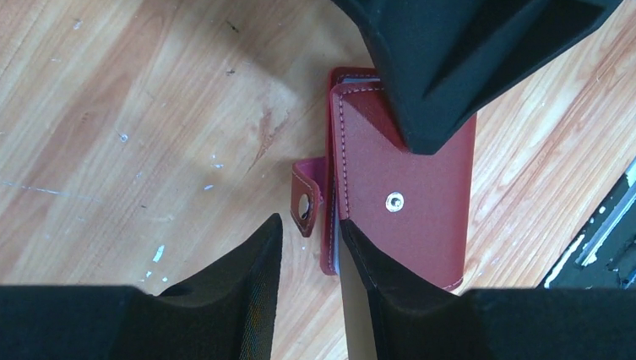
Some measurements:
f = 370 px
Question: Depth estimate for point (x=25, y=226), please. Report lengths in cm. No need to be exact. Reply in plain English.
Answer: From the lens, point (x=25, y=226) is about 15 centimetres away.

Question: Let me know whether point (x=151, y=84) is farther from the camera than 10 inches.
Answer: no

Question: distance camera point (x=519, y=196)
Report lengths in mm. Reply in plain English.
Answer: From the viewpoint of this photo, point (x=519, y=196) is 217 millimetres away.

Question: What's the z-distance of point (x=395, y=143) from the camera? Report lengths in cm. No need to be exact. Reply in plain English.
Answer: From where the picture was taken, point (x=395, y=143) is about 15 centimetres away.

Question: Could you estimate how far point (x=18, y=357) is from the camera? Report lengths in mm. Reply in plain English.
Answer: Point (x=18, y=357) is at a depth of 30 millimetres.

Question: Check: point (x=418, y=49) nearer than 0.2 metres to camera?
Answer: yes

